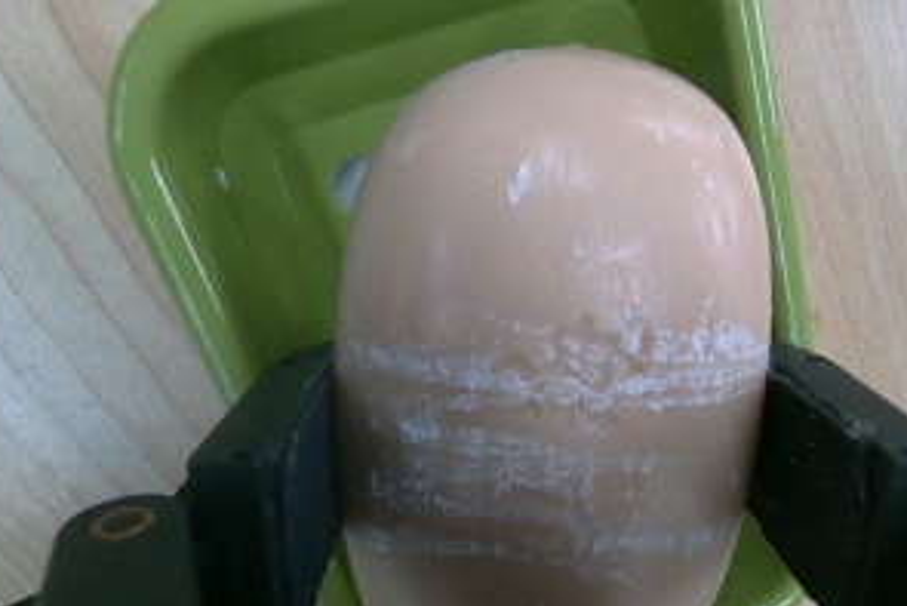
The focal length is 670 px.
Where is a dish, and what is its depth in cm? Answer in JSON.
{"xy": [186, 170], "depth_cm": 8.9}
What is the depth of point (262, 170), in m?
0.108
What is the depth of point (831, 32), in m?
0.137
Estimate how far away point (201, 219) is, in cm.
9.1
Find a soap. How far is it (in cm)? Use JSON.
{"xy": [554, 370], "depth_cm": 7.1}
